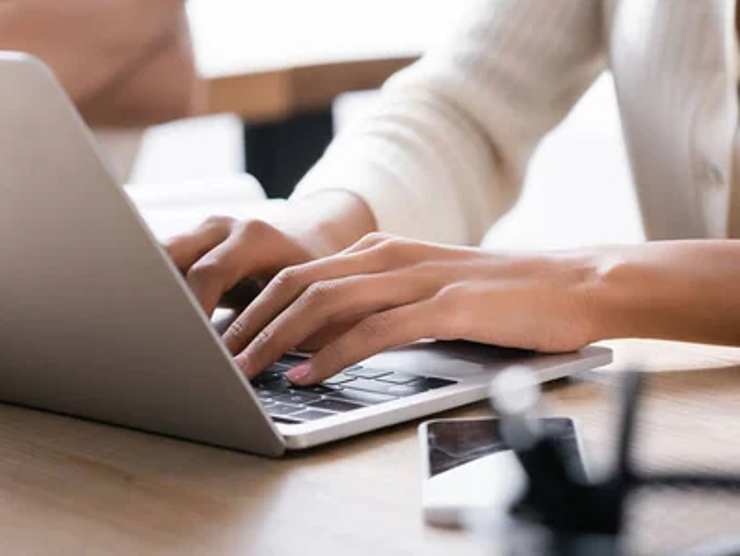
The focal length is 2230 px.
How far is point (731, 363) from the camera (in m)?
1.009
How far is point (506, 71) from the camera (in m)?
1.437
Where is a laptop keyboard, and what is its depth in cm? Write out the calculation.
Location: (335, 391)
Edges: (259, 397), (456, 382)
Apparent size = sqrt((456 - 259)^2 + (397 - 382)^2) = 198 px
Real size: about 8.4 cm
Distance from the camera = focal length * real size / apparent size = 2230 * 8.4 / 198 = 94.6 cm
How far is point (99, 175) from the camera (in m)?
0.818
